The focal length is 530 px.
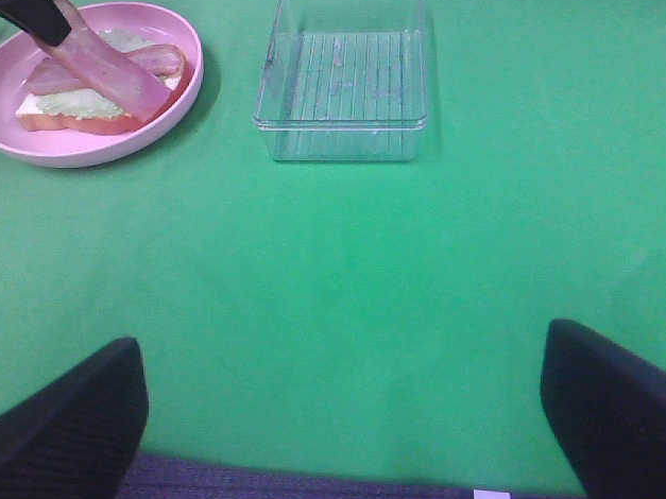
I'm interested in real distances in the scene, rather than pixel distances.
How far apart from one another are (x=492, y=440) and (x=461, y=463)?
0.87 inches

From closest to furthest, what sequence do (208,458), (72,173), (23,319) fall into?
(208,458)
(23,319)
(72,173)

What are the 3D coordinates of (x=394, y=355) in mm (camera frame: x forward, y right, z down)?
(336, 39, 66)

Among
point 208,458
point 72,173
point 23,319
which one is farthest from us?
point 72,173

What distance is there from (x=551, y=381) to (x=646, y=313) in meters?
0.266

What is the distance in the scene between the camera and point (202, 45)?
1.682ft

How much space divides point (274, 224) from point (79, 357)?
15.6 centimetres

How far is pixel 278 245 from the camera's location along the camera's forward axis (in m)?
0.386

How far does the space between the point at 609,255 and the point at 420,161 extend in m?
0.149

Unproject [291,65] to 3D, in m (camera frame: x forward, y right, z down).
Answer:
(0.491, -0.039, -0.172)

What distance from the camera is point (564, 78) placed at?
455 mm

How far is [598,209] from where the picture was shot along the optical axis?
0.382 metres

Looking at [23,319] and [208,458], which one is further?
[23,319]

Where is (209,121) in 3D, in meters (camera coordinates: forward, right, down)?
(0.457, -0.107, -0.111)

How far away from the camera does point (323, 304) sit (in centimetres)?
35.9

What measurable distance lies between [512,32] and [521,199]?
19.4cm

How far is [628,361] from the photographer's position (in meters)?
0.097

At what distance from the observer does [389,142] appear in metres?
0.408

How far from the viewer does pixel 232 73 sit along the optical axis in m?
0.488

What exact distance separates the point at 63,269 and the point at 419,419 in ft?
0.884

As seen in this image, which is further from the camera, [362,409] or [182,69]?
[182,69]

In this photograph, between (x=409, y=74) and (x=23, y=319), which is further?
(x=409, y=74)

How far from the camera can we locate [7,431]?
82 mm
